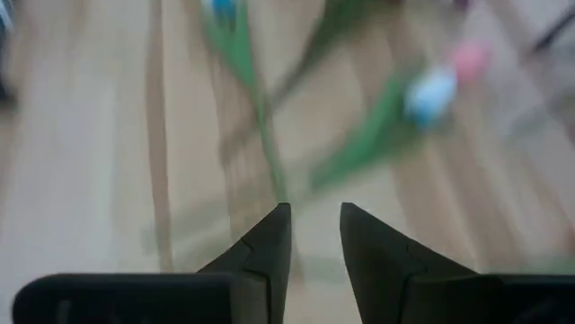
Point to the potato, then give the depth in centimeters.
Potato not visible
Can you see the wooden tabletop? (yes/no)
Yes
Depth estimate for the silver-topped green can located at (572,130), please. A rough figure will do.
Not found
